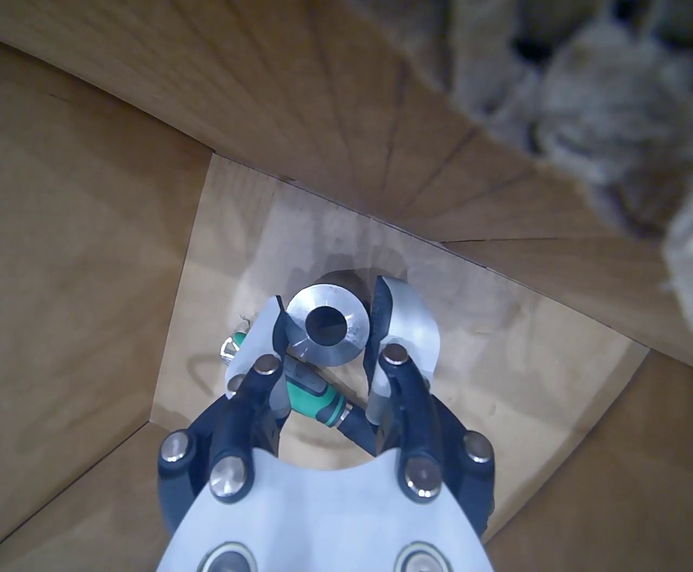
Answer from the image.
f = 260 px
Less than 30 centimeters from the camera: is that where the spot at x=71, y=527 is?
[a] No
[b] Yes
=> b
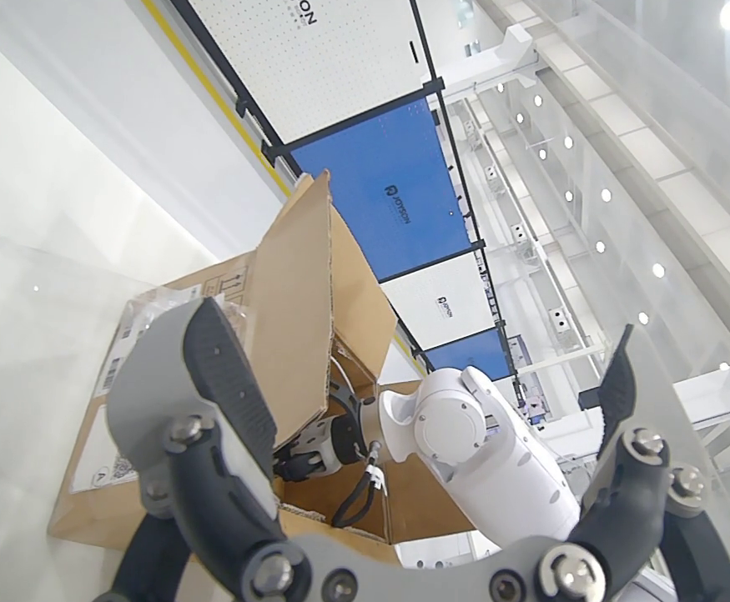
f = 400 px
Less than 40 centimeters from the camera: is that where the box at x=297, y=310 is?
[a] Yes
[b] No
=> a
